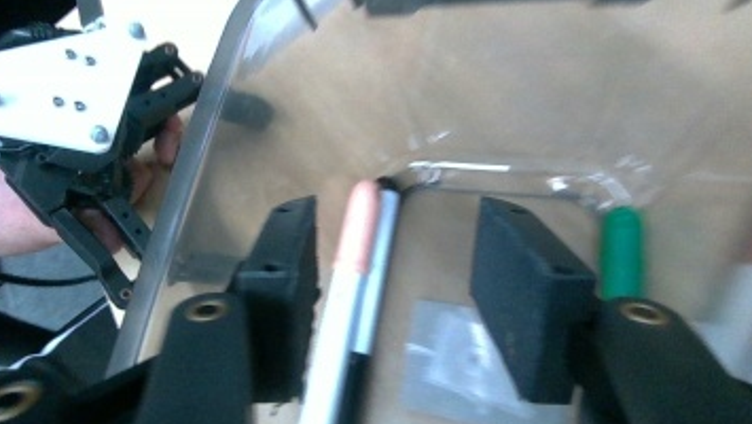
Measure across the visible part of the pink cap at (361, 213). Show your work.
Physical span ≈ 4.4 cm
Opposite edges: (350, 269), (368, 181)
Span in the image = √((368 − 350)² + (269 − 181)²) = 90 px
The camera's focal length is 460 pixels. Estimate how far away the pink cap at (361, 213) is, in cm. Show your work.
Distance = focal length × physical span / span in the image = 460 × 4.4 / 90 = 22.5 cm
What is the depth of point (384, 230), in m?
0.23
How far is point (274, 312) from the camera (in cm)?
7.7
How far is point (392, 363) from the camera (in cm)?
22.4
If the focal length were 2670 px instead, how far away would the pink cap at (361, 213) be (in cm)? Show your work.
Distance = focal length × physical span / span in the image = 2670 × 4.4 / 90 = 130.5 cm
